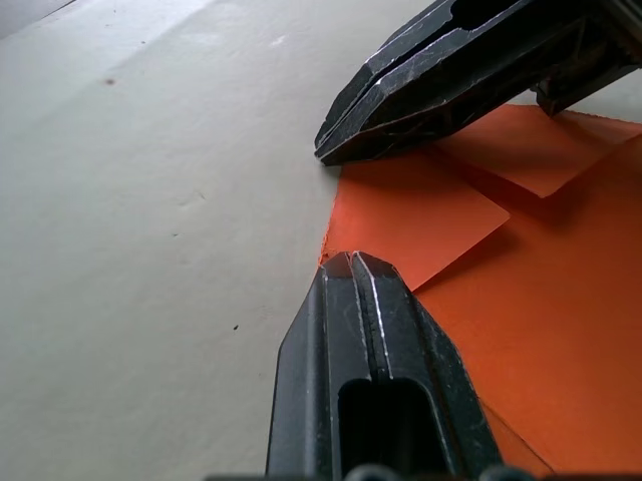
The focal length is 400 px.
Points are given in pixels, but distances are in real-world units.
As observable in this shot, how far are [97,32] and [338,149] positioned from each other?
0.431 ft

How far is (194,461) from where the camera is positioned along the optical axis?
7.5 cm

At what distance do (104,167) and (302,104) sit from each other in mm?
69

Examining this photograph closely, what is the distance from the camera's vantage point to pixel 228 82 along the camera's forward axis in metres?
0.149

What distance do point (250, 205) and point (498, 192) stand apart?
0.235ft

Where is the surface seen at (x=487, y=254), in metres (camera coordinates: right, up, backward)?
(0.043, -0.004, -0.102)

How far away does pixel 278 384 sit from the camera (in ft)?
0.201

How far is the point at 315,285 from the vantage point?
0.077 meters

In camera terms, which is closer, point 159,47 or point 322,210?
point 322,210

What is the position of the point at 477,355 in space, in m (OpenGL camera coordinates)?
(0.034, -0.026, -0.087)

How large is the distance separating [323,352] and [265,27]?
15.9 cm

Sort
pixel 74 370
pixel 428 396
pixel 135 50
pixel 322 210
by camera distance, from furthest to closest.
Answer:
pixel 135 50
pixel 322 210
pixel 74 370
pixel 428 396

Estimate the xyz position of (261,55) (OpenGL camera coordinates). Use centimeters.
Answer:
(-2.5, 7.5, -16.0)

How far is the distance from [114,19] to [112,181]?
105mm

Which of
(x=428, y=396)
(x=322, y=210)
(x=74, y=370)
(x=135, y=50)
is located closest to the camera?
(x=428, y=396)

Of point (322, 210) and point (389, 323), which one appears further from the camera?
point (322, 210)

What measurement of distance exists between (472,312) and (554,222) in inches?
1.49

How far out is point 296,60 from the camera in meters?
0.158

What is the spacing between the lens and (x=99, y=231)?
0.107m

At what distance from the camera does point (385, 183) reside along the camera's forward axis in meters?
0.119

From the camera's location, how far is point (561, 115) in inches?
5.29

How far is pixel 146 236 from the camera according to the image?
0.350ft

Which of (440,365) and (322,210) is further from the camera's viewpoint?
(322,210)
